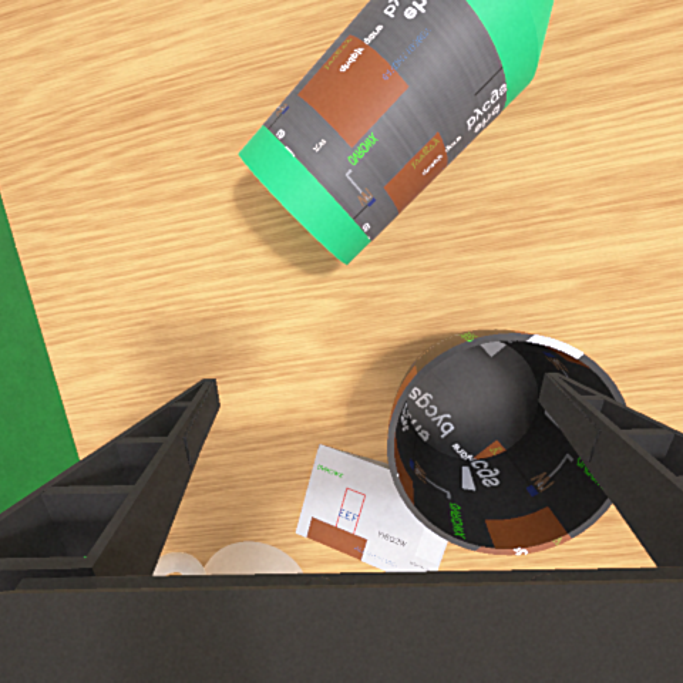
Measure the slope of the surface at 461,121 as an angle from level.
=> Approximately 54 deg.
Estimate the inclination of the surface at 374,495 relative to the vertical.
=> Approximately 81 deg.
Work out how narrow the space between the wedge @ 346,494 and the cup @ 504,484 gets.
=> Approximately 1.2 cm.
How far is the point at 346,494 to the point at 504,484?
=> Approximately 8.7 cm.
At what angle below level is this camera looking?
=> Approximately 78 deg.
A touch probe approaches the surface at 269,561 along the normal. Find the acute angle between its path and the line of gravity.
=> Approximately 87 deg.
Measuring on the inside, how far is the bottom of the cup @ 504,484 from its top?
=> Approximately 6.1 cm.
